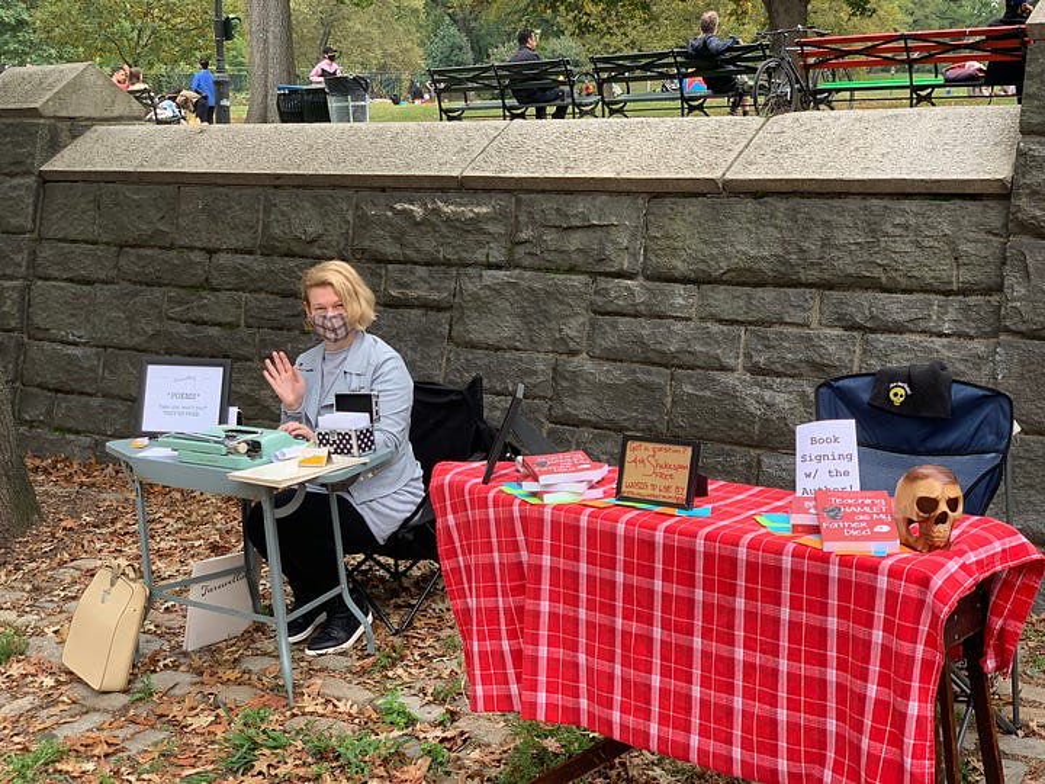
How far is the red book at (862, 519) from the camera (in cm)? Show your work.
Endpoints: (818, 526), (897, 526)
Physical size ≈ 18.0 cm
Size in the image = 897 - 818 = 79 px
Focal length ≈ 1300 px
Depth = focal length · physical size / size in the image = 1300 · 18.0 / 79 = 296.2 cm
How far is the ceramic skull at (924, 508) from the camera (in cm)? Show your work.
Endpoints: (928, 464), (928, 552)
Physical size ≈ 20.3 cm
Size in the image = 552 - 464 = 88 px
Depth = focal length · physical size / size in the image = 1300 · 20.3 / 88 = 299.9 cm
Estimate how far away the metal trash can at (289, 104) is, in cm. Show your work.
Endpoints: (286, 85), (291, 123)
Physical size ≈ 34.8 cm
Size in the image = √((291 - 286)² + (123 - 85)²) = 38 px
Depth = focal length · physical size / size in the image = 1300 · 34.8 / 38 = 1190.5 cm
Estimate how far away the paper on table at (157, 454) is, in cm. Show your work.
Endpoints: (139, 452), (177, 455)
Physical size ≈ 13.6 cm
Size in the image = √((177 - 139)² + (455 - 452)²) = 38 px
Depth = focal length · physical size / size in the image = 1300 · 13.6 / 38 = 465.3 cm
